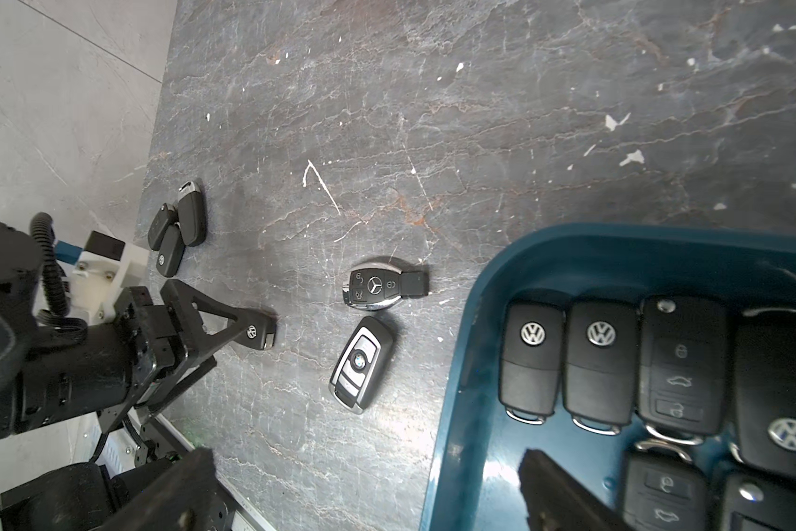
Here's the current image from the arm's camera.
How far is it from the fingertips to the BMW key located at 361,363?
15.4 centimetres
